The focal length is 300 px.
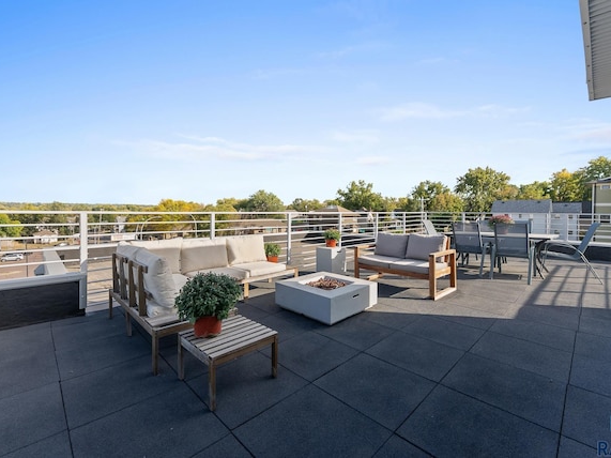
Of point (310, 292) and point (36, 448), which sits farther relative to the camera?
point (310, 292)

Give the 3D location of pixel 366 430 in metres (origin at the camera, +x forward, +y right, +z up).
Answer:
(1.70, 0.35, -1.15)

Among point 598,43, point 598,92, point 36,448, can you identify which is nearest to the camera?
point 36,448

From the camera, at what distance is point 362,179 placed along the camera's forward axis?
37.0 metres

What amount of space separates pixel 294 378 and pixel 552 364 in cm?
210

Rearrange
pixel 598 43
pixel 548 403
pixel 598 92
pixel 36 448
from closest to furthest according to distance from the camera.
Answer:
1. pixel 36 448
2. pixel 548 403
3. pixel 598 43
4. pixel 598 92

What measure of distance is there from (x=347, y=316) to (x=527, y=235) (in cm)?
365

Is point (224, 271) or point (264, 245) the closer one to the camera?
point (224, 271)

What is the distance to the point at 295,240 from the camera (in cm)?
606

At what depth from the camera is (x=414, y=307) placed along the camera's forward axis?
390 cm

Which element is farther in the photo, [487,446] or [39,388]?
[39,388]

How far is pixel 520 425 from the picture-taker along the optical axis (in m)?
1.74

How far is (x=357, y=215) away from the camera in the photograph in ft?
25.6

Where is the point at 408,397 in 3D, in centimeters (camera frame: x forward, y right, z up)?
(200, 69, -113)

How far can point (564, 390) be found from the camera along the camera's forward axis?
2.08m

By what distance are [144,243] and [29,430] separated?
2.53 metres

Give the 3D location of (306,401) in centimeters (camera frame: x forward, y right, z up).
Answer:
(197, 1, -115)

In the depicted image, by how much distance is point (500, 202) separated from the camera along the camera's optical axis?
34596 mm

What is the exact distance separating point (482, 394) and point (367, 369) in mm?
785

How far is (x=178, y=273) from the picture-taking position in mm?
4127

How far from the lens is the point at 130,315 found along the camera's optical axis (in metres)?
3.09

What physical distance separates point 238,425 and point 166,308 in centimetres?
128

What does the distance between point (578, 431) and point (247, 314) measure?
308 centimetres
